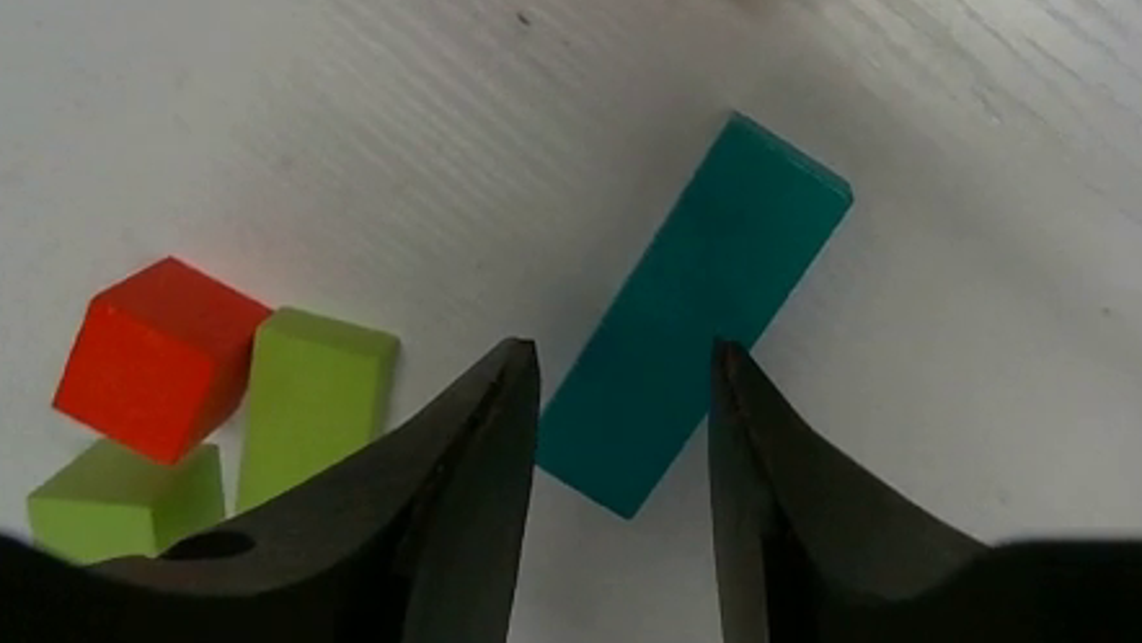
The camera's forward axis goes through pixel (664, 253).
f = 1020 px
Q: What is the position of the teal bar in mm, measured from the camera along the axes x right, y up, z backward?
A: [16, 7, -173]
